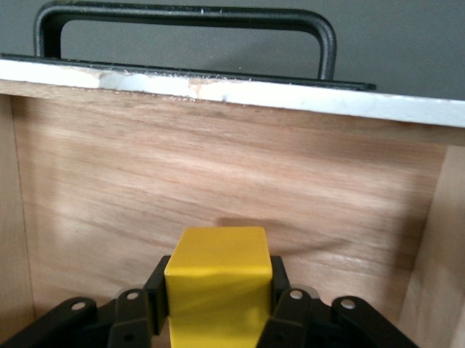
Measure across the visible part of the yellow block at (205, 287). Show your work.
Physical size ≈ 4.7 cm
Endpoints: (167, 287), (270, 287)
Size in the image = 270 − 167 = 103 px
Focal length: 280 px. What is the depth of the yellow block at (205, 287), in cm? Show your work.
Depth = focal length × physical size ÷ size in the image = 280 × 4.7 ÷ 103 = 12.8 cm
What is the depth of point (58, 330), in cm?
9.4
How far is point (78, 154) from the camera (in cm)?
20.8
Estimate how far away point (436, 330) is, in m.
0.154
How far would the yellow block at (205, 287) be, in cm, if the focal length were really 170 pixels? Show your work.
Depth = focal length × physical size ÷ size in the image = 170 × 4.7 ÷ 103 = 7.8 cm
